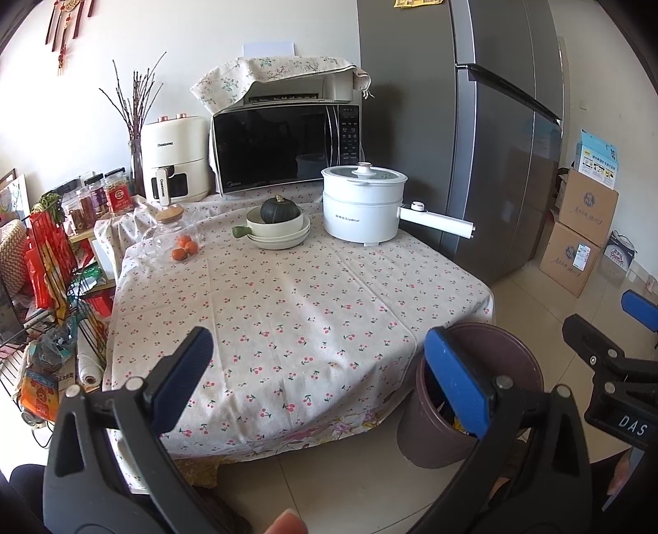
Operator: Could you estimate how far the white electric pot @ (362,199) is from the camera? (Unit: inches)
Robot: 23 inches
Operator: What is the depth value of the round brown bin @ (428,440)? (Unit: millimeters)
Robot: 332 millimeters
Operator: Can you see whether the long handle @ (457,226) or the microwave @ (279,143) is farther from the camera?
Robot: the microwave
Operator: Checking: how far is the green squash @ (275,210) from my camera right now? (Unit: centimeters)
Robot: 63 centimeters
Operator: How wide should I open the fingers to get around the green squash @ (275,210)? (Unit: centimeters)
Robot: 9 centimeters
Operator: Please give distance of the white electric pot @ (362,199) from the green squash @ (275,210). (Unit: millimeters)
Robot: 218 millimeters
